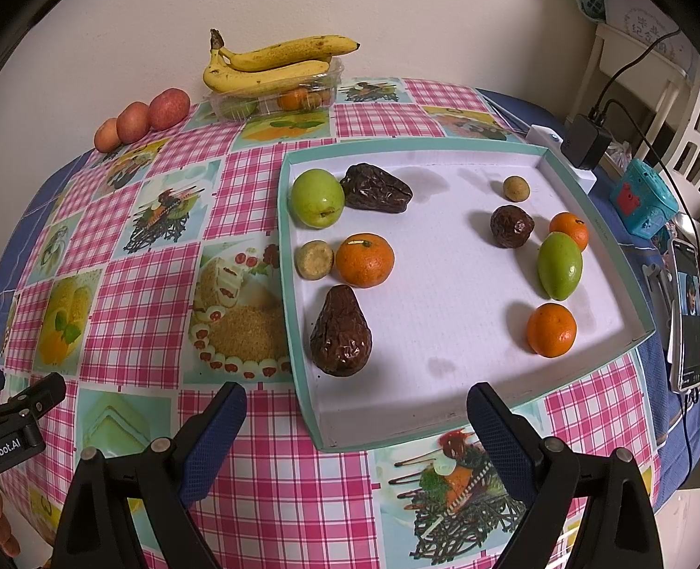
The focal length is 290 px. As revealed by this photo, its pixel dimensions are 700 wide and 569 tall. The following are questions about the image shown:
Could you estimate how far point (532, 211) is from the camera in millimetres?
229

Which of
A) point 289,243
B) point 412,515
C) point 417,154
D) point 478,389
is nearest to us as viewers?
point 478,389

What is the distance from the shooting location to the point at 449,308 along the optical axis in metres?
0.181

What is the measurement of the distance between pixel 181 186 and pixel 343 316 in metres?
0.249

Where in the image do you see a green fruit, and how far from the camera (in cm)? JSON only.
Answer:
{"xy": [560, 266], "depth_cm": 16.4}

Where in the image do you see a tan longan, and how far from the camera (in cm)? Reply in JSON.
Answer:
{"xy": [313, 260], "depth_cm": 18.0}

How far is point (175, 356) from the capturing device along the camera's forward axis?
0.557ft

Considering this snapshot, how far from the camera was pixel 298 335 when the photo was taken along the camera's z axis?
15.9 centimetres

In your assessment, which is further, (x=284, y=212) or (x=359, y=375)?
(x=284, y=212)

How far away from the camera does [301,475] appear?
0.133m

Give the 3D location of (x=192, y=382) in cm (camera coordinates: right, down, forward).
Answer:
(-10.5, 6.3, 16.1)

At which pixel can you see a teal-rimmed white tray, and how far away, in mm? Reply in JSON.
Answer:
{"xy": [449, 147], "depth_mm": 246}

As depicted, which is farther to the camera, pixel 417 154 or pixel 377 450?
pixel 417 154

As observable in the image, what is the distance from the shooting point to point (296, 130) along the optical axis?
0.298 m

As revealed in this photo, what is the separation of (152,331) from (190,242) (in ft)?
0.275

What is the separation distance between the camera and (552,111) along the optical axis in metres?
0.425

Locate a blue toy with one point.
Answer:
(642,200)

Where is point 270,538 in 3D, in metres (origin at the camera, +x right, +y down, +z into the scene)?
(-0.046, 0.142, 0.109)

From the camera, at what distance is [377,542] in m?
0.109

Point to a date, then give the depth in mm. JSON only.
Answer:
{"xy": [511, 226], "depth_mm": 184}

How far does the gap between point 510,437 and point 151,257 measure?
284mm

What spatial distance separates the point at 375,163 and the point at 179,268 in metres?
0.198

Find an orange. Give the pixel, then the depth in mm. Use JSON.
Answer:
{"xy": [364, 260], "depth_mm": 169}
